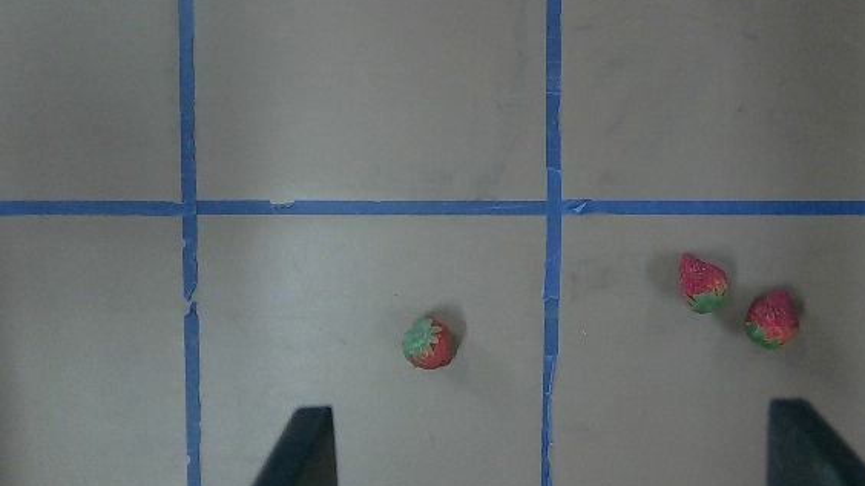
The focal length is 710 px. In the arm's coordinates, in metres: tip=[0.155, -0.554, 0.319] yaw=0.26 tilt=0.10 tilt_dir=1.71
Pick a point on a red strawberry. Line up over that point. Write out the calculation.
Red strawberry: pixel (703, 282)
Where the gripper would land: (511, 249)
Error right in the picture ≈ 0.120 m
Error up in the picture ≈ -0.020 m
Picture right, in the arm's axes = (cos(yaw), sin(yaw)) = (cos(0.26), sin(0.26)) = (0.966, 0.257)
Picture up, in the arm's axes = (-sin(yaw), cos(yaw)) = (-0.257, 0.966)
Move = error right * picture right + error up * picture up = 0.120 * (0.966, 0.257) + (-0.020) * (-0.257, 0.966) = (0.121, 0.012) m
Goal = tip + move = (0.155, -0.554) + (0.121, 0.012) = (0.276, -0.542) m
Distance to move = sqrt(0.121^2 + 0.012^2) = 0.122 m
Already lined up (within 0.02 m)? 0.122 >= 0.02, so no
